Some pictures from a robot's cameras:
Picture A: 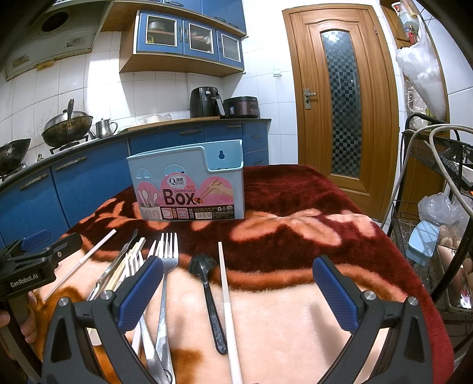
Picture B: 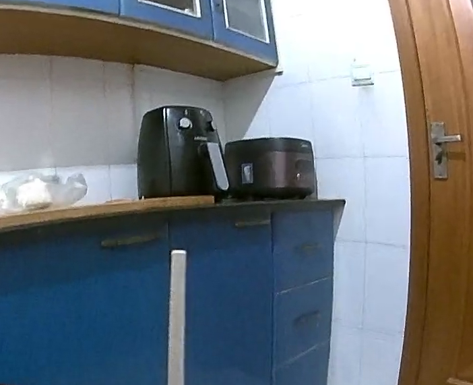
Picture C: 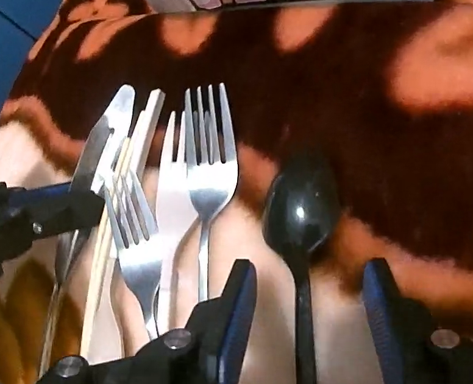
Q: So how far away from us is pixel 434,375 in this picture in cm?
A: 6.5 cm
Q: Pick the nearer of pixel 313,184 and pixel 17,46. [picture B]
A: pixel 17,46
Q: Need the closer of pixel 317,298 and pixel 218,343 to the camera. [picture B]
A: pixel 218,343
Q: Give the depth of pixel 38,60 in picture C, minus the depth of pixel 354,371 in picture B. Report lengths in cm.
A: -109.6 cm
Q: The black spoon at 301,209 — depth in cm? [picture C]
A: 12.4 cm
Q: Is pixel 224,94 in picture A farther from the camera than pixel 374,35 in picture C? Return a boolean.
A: true
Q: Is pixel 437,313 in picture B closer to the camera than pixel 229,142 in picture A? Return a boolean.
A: false
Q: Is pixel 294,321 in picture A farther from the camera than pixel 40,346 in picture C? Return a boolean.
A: false
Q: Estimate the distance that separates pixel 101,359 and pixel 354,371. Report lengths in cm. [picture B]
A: 103.9 cm
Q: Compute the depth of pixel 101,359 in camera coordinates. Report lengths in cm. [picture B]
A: 73.1 cm
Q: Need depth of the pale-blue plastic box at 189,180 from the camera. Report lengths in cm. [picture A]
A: 24.9 cm
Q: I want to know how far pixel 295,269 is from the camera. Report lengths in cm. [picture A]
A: 16.2 cm
